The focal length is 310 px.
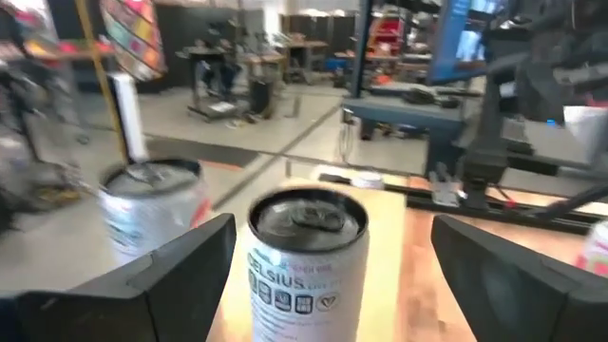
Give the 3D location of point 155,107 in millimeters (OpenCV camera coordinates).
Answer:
(-2512, -1104, 5089)

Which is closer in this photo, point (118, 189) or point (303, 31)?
point (118, 189)

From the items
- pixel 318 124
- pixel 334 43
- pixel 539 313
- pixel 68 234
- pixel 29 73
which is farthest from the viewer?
pixel 334 43

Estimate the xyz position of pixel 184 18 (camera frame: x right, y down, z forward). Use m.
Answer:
(-1.846, -2.362, 4.632)

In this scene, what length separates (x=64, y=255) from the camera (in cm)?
184.6

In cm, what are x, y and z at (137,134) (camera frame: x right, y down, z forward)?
(-132.7, -31.3, 240.0)

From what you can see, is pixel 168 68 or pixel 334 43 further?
pixel 334 43

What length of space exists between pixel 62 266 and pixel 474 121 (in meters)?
2.22

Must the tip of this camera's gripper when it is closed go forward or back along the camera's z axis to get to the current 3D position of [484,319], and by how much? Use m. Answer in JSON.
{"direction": "back", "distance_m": 0.029}

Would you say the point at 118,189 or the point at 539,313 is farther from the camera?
the point at 118,189

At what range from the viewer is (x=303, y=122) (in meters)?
4.50

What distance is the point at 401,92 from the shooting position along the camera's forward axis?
48.38 inches

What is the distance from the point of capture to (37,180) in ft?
8.43

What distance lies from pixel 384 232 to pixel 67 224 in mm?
2482

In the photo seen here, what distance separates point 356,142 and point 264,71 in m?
2.19

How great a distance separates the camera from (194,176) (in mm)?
180

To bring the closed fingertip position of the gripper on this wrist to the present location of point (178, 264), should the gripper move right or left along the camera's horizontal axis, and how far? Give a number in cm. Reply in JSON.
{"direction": "left", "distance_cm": 3.9}

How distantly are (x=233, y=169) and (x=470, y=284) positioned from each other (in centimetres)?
302.7

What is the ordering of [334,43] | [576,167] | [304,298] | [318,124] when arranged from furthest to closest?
[334,43] > [318,124] > [576,167] > [304,298]

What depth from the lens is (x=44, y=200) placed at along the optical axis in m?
2.35

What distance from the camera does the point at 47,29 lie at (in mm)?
3265

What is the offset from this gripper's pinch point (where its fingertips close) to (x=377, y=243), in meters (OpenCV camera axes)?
(0.076, 0.065, 0.266)

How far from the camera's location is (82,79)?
400.4 centimetres

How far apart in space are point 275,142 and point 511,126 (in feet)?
9.38

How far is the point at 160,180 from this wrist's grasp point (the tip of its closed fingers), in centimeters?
11.1

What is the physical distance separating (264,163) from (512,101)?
289.4 centimetres

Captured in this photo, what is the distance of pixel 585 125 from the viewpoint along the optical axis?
2.68 metres
